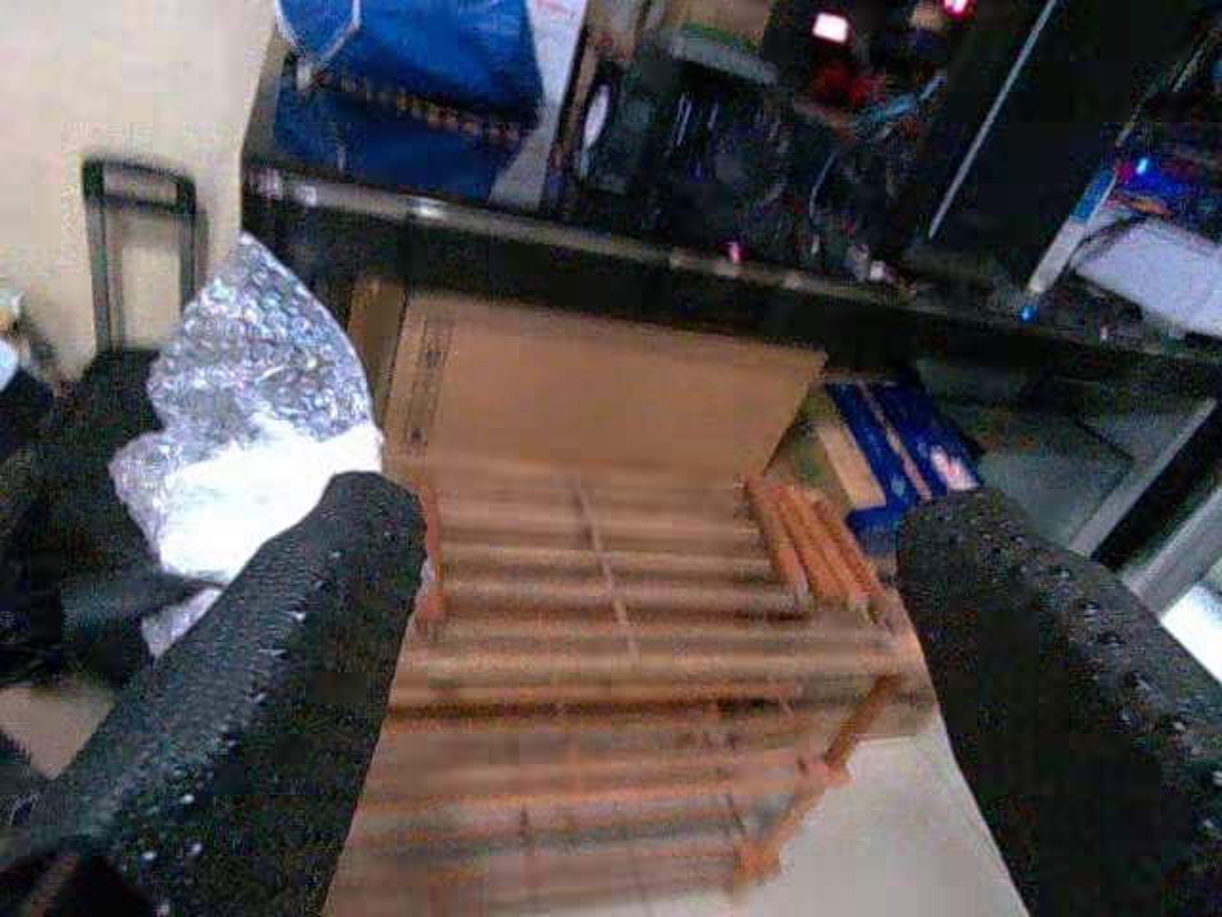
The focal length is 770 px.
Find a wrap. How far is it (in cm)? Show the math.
Location: (251, 430)
Edges: (118, 496), (341, 331)
Span in pixels = sqrt((341 - 118)**2 + (496 - 331)**2) = 277 px
True span ~ 9.5 cm
Distance from the camera = focal length * true span / span in pixels = 770 * 9.5 / 277 = 26.4 cm
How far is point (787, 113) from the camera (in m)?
0.884
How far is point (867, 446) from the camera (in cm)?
94.3
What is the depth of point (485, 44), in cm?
88.3
